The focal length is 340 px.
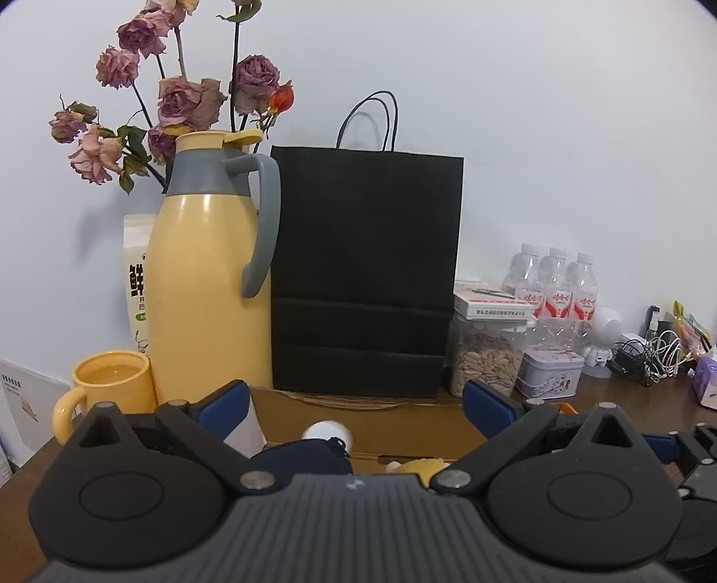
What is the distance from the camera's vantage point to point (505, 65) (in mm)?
454

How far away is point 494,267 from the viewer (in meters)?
0.540

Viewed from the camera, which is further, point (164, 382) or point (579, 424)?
point (164, 382)

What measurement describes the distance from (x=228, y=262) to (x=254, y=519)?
26.6 cm

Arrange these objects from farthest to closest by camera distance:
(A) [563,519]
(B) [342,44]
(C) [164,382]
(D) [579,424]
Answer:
(B) [342,44]
(C) [164,382]
(D) [579,424]
(A) [563,519]

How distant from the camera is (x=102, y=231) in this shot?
50.6cm

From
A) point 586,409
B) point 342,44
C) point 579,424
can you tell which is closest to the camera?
point 579,424

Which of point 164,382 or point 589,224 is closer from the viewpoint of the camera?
point 164,382

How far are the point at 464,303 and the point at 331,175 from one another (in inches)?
9.11

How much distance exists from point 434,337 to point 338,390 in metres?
0.149

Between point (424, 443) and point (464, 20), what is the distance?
2.232 feet

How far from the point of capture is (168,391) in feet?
0.968

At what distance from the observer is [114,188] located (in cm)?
48.9

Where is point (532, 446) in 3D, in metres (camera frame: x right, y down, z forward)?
(0.045, 0.038, 0.072)

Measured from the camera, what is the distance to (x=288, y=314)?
17.10 inches

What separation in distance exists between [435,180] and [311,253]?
0.600 feet

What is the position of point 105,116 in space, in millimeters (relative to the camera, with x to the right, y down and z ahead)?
(-505, -367, 452)

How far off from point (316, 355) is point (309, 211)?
19.0 centimetres

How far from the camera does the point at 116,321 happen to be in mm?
544

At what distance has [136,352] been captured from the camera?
12.79 inches

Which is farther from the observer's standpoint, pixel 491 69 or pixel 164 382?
pixel 491 69

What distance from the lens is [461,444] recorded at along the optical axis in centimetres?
30.6

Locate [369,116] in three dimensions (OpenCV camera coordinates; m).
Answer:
(0.018, -0.294, 0.480)
